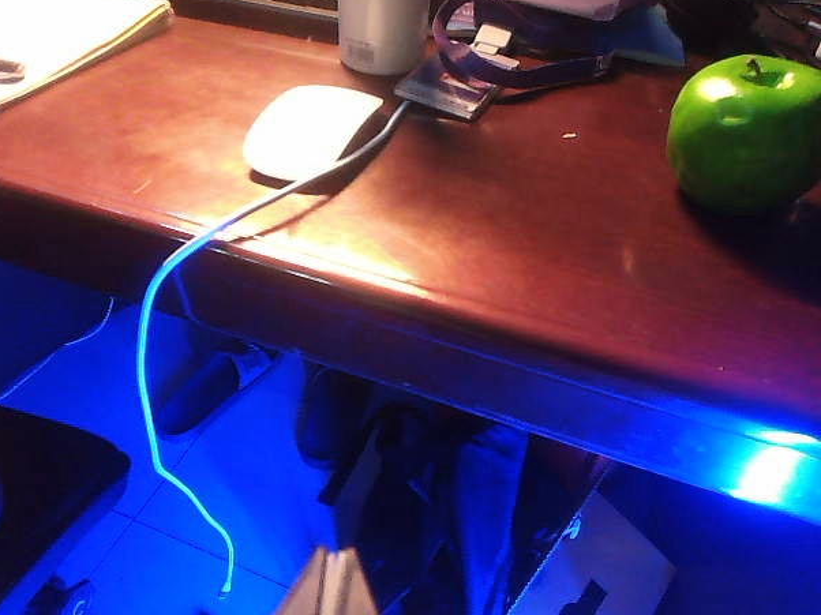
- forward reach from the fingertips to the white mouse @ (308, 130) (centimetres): 31
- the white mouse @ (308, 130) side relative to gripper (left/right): left
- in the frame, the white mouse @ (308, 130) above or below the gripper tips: above
